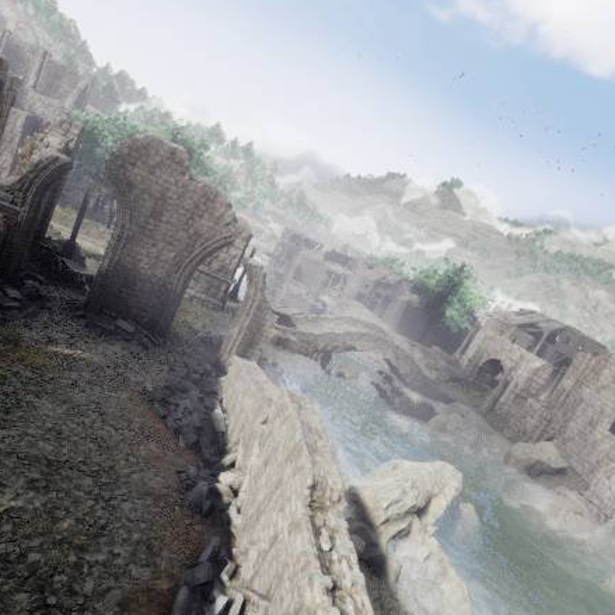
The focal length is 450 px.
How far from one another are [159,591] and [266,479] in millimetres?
2933

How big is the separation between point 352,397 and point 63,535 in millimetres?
28589

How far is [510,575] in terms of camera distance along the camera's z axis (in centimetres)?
1960

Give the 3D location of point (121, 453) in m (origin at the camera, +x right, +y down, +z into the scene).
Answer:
(-4.46, 3.54, 10.76)

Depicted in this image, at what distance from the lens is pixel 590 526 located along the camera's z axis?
25.8 m

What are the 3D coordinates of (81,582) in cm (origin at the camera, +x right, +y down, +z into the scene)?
(-359, 441, 701)

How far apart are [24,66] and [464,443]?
6524 cm

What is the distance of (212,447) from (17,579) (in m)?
6.47

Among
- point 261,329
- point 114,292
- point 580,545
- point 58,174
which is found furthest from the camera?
point 580,545

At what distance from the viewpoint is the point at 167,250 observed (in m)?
19.0

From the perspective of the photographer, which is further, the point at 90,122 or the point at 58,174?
the point at 90,122

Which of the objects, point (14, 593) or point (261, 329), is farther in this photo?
point (261, 329)

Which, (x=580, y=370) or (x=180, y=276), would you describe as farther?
(x=580, y=370)

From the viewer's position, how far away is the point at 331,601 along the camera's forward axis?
537 centimetres

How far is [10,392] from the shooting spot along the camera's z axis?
1121cm

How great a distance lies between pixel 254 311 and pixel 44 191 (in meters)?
9.11

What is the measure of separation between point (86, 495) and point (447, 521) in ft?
56.4

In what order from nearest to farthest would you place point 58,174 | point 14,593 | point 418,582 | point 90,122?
point 14,593 → point 418,582 → point 58,174 → point 90,122

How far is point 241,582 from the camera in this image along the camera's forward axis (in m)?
7.84

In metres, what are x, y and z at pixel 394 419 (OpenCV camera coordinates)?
(6.85, 8.89, 34.25)

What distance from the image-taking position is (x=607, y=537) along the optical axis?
2585cm

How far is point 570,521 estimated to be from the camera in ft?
84.6

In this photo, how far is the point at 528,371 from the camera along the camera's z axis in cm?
4074
